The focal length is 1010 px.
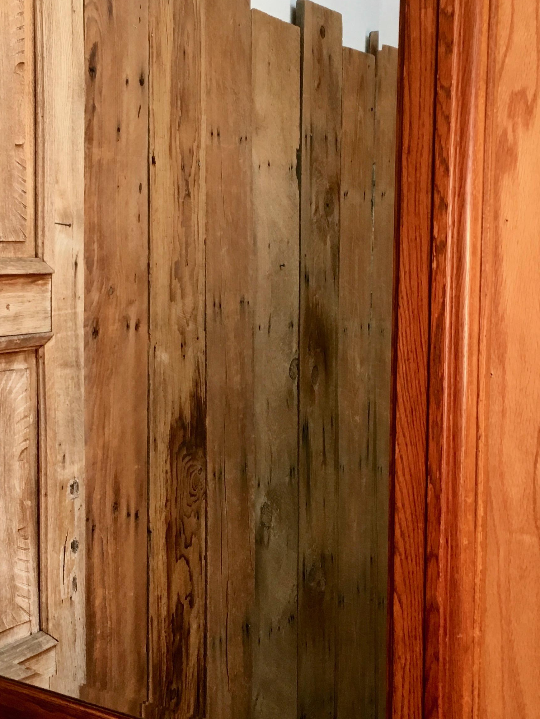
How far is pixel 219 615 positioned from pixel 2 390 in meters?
0.39

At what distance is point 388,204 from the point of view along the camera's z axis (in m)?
0.95

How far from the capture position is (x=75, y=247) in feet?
3.83

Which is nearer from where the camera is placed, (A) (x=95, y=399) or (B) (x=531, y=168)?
(B) (x=531, y=168)

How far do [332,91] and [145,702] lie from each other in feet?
2.26

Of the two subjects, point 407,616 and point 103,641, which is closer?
point 407,616

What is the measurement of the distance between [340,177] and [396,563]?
37cm

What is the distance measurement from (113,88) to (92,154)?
8 centimetres

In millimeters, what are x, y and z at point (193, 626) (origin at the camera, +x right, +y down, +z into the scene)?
(-84, 294, 1114)

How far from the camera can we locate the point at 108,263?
1.14m

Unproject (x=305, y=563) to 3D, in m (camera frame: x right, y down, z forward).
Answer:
(0.04, 0.21, 1.03)

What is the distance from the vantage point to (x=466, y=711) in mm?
947

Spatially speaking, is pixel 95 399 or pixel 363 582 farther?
pixel 95 399

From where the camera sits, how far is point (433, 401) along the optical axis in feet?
3.03

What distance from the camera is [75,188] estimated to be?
1.16m

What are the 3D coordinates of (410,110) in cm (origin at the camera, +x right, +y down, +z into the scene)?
(13, -23, 92)

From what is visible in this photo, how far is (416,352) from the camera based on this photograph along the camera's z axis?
3.07 feet

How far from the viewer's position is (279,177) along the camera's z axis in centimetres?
101

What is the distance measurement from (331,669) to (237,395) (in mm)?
292

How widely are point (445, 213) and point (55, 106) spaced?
51cm

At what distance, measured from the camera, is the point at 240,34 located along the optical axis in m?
1.03
